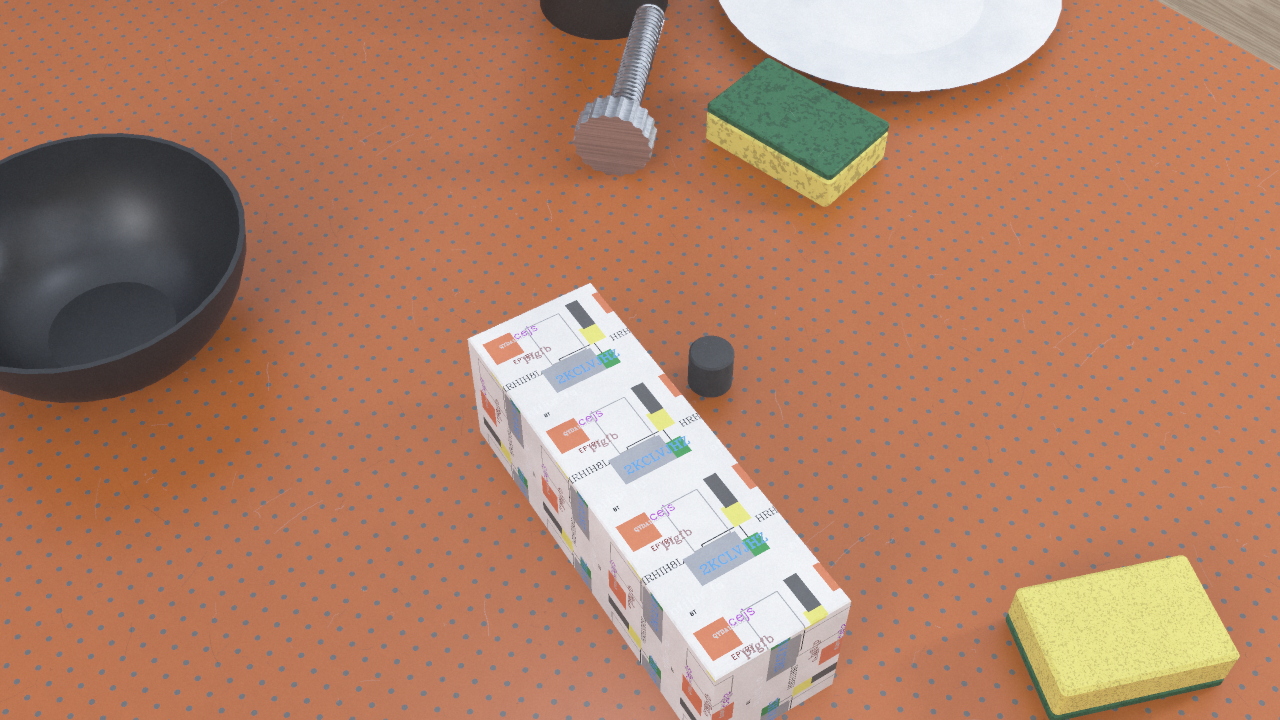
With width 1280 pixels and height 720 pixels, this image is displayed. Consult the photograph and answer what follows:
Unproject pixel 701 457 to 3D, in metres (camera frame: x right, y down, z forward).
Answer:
(0.028, 0.044, 0.653)

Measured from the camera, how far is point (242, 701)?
660mm

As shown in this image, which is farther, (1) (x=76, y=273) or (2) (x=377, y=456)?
(1) (x=76, y=273)

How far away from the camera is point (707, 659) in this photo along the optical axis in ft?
1.933

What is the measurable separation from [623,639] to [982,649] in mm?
168

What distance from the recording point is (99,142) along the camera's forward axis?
0.800 metres

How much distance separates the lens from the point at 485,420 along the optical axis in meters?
0.736

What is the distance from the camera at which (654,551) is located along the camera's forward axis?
622mm

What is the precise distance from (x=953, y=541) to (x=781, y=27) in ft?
1.299

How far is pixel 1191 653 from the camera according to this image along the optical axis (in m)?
0.646

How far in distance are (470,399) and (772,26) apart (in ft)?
1.152

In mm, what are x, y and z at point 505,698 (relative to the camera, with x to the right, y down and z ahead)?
(-61, 155, 661)

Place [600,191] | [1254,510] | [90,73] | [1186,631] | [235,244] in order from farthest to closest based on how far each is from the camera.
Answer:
1. [90,73]
2. [600,191]
3. [235,244]
4. [1254,510]
5. [1186,631]

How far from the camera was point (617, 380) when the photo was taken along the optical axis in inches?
26.81

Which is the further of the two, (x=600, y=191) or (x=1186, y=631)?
(x=600, y=191)

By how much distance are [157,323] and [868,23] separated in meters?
0.497

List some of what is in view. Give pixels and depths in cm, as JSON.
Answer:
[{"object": "sponge", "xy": [1120, 637], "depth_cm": 65.1}]

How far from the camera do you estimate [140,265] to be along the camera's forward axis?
0.822 m
